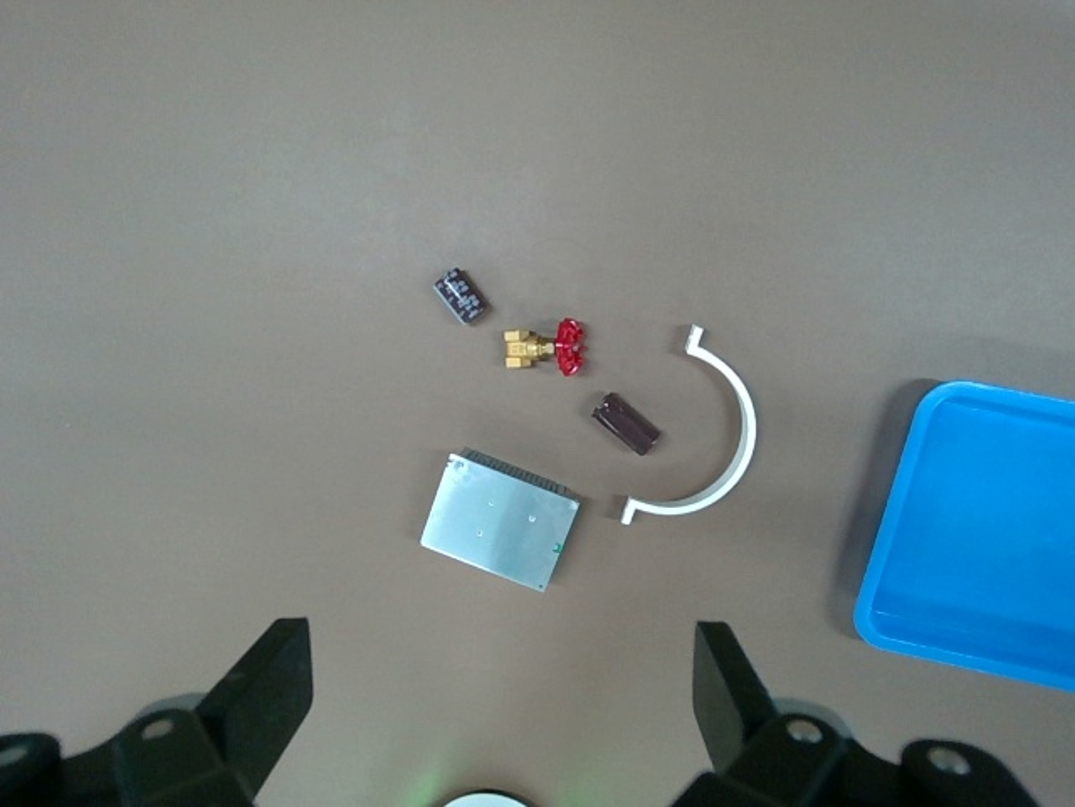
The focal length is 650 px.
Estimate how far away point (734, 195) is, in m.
0.59
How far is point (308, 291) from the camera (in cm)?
63.7
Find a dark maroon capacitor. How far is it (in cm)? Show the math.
Pixel: (613, 412)
Edge pixels: (601, 402), (653, 445)
Size in pixels = √((653 - 601)² + (445 - 402)²) = 67 px
True size ≈ 6.3 cm
Distance from the camera = focal length · true size / size in pixels = 650 · 6.3 / 67 = 61.1 cm
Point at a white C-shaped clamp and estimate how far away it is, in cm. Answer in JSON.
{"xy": [723, 486], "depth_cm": 60.8}
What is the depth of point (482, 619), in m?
0.68
